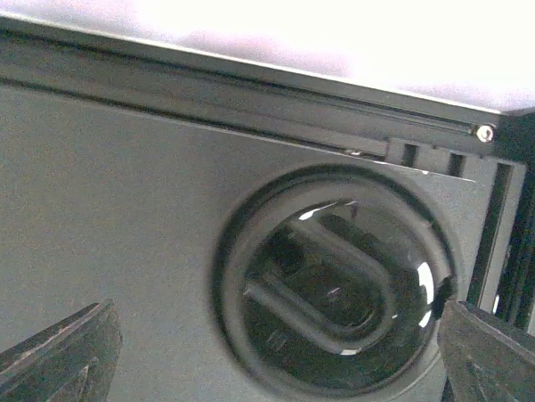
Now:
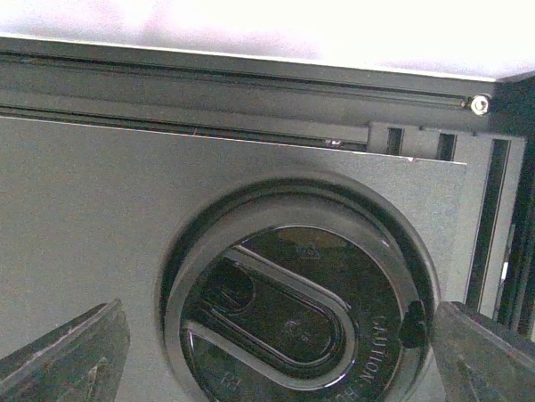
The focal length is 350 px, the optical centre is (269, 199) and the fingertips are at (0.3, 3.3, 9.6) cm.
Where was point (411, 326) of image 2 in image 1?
[441, 300]
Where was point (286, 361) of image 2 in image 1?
[327, 326]
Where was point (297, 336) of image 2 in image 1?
[340, 303]
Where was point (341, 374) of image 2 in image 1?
[375, 341]
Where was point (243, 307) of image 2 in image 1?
[294, 274]
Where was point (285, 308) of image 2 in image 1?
[331, 277]
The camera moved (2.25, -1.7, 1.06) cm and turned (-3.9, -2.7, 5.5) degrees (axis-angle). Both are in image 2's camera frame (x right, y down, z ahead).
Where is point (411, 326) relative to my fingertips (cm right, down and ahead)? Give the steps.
Match in image 1: (441, 300)
Lens distortion: small
Corrected for the turn = (441, 300) rotated by (3.9, 2.7, -5.5) degrees = (467, 259)
Parallax in y = 259 − 326 = -67 px
Pixels from centre = 259 − 199 = 60 px
Depth = (focal length × move down − pixels from centre × move ahead) / parallax = (350 × (-1.7) − 60 × 1.06) / (-67) = (-595 − 63.6) / (-67) = -658.6 / (-67) = 9.8 cm
Right of the camera = (x − centre x) × depth / focal length = (411 − 269) × 9.8 / 350 = 4.0 cm
Down from the camera = (y − centre y) × depth / focal length = (326 − 199) × 9.8 / 350 = 3.6 cm
From the fingertips = (right, down, depth) − fingertips = (4.0, 3.6, 9.8) − (0.3, 3.3, 9.6) = (3.7, 0.3, 0.2) cm
Between the fingers? maybe
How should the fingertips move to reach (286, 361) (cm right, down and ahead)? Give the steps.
Match in image 1: (327, 326)
Lens distortion: small
Corrected for the turn = (327, 326) rotated by (3.9, 2.7, -5.5) degrees = (353, 294)
Parallax in x = 353 − 286 = 67 px
Pixels from centre = 353 − 269 = 84 px
Depth = (focal length × move right − pixels from centre × move ahead) / parallax = (350 × 2.25 − 84 × 1.06) / 67 = (787.5 − 89.04) / 67 = 698.46 / 67 = 10.4 cm
Right of the camera = (x − centre x) × depth / focal length = (286 − 269) × 10.4 / 350 = 0.5 cm
Down from the camera = (y − centre y) × depth / focal length = (361 − 199) × 10.4 / 350 = 4.8 cm
From the fingertips = (right, down, depth) − fingertips = (0.5, 4.8, 10.4) − (0.3, 3.3, 9.6) = (0.2, 1.5, 0.8) cm
Between the fingers? maybe
